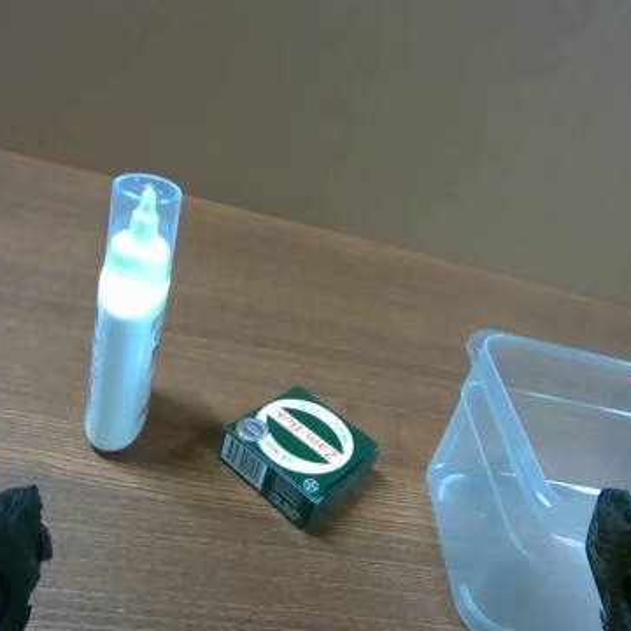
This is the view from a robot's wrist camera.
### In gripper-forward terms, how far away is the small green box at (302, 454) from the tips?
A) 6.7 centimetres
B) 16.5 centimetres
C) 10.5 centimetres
B

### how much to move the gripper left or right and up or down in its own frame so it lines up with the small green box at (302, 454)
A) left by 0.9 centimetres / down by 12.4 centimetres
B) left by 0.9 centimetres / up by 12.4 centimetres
A

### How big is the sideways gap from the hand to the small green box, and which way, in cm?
Left by 0.9 centimetres.

